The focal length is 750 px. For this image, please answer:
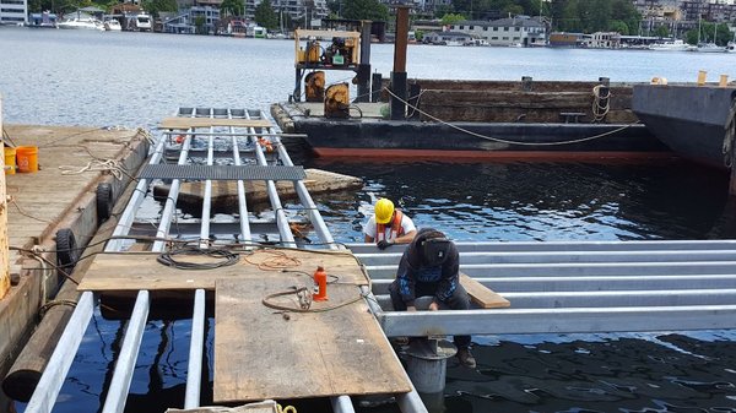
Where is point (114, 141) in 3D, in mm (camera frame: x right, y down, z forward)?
(-5509, -1414, 16406)

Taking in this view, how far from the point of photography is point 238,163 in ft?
45.9

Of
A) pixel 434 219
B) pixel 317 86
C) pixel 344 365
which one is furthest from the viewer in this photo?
pixel 317 86

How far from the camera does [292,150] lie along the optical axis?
24.2 m

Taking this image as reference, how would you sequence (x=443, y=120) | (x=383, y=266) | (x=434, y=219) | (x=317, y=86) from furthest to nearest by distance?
(x=317, y=86) → (x=443, y=120) → (x=434, y=219) → (x=383, y=266)

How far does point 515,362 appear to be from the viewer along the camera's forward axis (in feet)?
29.5

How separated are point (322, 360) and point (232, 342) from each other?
749mm

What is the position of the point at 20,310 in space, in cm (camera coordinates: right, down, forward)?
(-323, 97, 700)

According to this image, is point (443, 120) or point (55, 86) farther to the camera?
point (55, 86)

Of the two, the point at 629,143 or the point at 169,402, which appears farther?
the point at 629,143

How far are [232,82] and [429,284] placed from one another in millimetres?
48193

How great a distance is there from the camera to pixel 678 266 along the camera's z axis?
31.1ft

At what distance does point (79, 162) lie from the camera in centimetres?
1351

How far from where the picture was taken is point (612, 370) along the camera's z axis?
8.90m

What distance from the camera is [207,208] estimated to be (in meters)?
10.5

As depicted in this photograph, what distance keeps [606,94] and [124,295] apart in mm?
20865

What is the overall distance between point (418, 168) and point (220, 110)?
6.28m

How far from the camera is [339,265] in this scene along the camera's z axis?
26.3 feet

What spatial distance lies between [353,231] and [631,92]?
51.5 ft

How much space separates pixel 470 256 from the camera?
924 centimetres

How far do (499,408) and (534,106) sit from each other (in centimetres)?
1778

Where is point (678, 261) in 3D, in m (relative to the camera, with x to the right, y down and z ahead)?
(4.09, 0.73, 9.93)

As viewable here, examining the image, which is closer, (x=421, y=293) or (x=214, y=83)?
(x=421, y=293)
